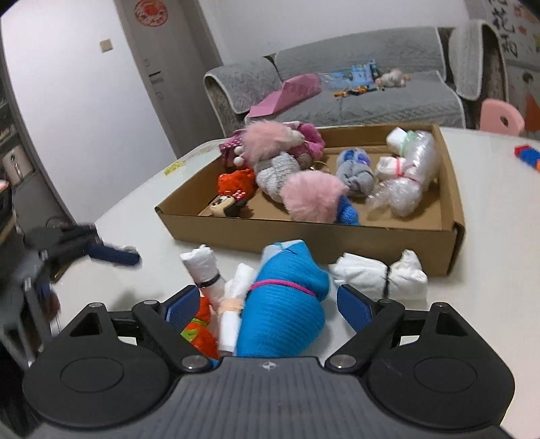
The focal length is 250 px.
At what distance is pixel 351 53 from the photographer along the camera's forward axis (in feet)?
4.10

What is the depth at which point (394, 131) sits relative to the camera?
29.1 centimetres

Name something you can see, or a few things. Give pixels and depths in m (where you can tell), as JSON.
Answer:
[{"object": "white table", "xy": [489, 236]}, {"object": "brown cardboard tray", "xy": [452, 209], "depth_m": 0.140}]

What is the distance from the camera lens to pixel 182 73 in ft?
5.50

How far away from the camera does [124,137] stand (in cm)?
134.5

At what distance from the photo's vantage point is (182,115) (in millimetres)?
1767

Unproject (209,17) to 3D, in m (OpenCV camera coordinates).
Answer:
(-0.532, -1.884, 1.582)

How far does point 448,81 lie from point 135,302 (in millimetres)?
1672

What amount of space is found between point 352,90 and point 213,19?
5.067 feet

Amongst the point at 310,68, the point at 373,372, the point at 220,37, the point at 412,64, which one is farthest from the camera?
the point at 220,37

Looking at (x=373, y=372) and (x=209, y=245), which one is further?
(x=209, y=245)

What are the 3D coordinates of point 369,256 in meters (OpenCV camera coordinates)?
(0.072, 0.020, 0.170)

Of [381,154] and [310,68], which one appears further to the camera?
[310,68]

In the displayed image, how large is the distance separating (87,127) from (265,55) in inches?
56.34

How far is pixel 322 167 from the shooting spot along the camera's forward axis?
344 mm

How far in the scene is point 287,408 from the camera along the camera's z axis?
4.2 cm

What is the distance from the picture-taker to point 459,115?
2.348ft

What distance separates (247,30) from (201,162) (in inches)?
68.96
